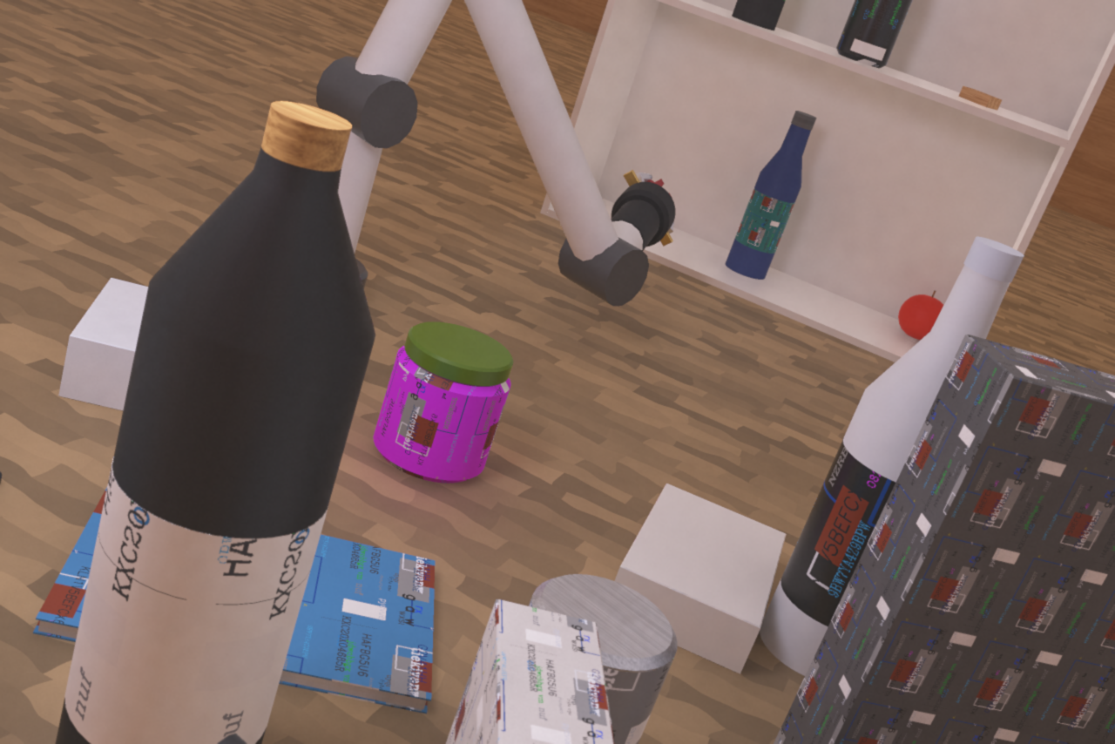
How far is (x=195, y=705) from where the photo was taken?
496mm

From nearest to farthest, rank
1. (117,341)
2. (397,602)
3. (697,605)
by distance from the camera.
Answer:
(397,602) → (697,605) → (117,341)

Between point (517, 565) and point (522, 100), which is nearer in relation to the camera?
point (517, 565)

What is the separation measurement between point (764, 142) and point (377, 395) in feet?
3.12

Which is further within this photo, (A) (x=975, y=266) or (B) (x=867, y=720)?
(A) (x=975, y=266)

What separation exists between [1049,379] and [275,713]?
0.41 metres

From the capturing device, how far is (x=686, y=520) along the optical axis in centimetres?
87.8

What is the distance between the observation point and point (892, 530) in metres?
0.63

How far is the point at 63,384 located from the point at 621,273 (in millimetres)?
561

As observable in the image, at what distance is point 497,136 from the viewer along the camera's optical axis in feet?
6.89

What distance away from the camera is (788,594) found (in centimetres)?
81.3

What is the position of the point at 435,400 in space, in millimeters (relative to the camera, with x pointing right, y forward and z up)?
(-86, 863, -20)

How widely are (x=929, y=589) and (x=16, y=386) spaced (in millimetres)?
605

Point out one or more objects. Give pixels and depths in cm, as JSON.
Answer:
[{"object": "bottle", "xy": [226, 456], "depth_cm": 45.2}]

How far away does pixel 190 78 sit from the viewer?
178.8 cm

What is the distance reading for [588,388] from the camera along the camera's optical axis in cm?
116.0

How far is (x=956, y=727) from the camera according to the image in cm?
63.7

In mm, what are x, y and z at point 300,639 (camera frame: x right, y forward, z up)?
(-139, 663, -145)
